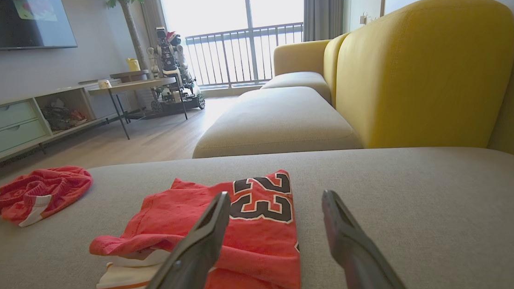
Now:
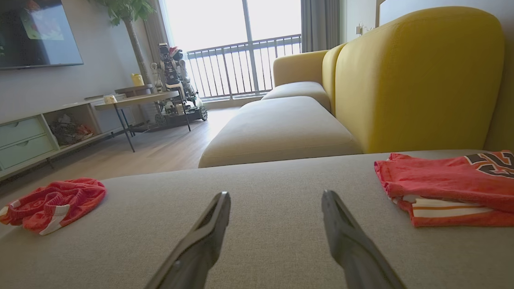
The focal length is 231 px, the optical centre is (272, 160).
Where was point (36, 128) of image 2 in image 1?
[28, 112]
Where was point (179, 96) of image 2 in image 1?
[176, 83]
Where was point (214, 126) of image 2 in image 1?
[211, 115]
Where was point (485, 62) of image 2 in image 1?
[495, 56]
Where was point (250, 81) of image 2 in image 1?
[249, 69]
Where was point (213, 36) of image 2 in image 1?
[212, 21]
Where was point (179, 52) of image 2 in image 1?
[177, 37]
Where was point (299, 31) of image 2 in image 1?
[301, 19]
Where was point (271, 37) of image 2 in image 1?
[273, 24]
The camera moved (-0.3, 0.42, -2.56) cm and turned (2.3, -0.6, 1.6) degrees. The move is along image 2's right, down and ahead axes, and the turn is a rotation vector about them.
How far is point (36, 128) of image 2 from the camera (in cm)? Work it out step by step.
Same point in image 1: (28, 112)
Lens distortion: too large to triangulate
Depth ≈ 182.4 cm
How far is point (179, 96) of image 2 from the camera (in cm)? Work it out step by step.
Same point in image 1: (176, 83)
Lens distortion: small
Without the rotation = (176, 83) rotated by (-2.3, 0.6, -1.6) degrees = (178, 96)
Shift in x = 178 - 179 = -1 px, too small to triangulate
Depth ≈ 287.3 cm
